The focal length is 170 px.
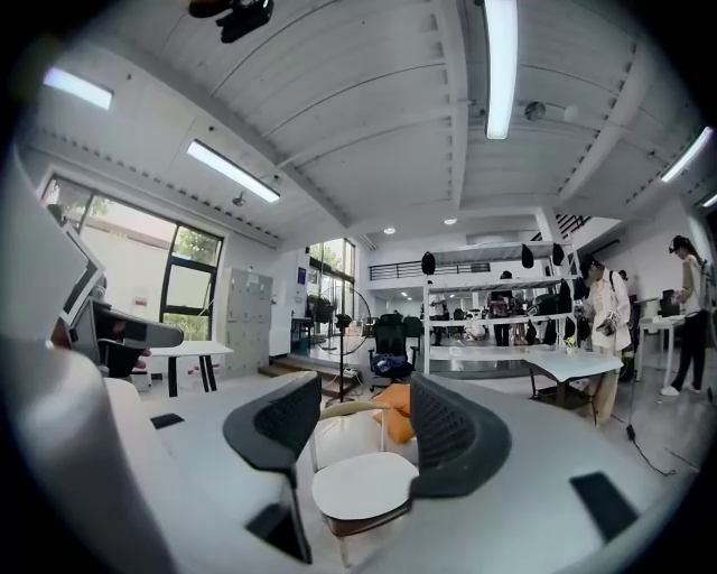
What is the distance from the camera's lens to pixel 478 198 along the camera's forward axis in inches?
90.88

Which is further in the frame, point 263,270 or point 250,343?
point 263,270

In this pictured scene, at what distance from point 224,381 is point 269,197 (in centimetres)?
294.5

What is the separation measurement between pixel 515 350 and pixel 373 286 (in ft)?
19.01

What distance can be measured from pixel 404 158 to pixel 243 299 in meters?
3.40

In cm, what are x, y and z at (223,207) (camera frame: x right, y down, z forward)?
(-259.8, -146.6, 248.6)

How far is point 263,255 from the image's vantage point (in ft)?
11.95

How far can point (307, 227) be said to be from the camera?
11.357ft

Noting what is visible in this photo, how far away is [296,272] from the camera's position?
178.92 inches

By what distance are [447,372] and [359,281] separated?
17.040 ft

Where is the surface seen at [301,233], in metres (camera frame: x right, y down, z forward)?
(-1.392, -1.208, 3.689)

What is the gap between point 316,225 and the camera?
3454 mm

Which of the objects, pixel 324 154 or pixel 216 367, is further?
pixel 216 367

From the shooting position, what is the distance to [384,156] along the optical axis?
5.870ft

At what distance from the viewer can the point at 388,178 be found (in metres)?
2.17

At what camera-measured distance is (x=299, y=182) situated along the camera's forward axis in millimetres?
2022

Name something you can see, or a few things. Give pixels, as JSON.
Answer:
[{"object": "cushion", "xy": [364, 485]}]

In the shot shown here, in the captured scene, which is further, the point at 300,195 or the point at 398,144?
the point at 300,195
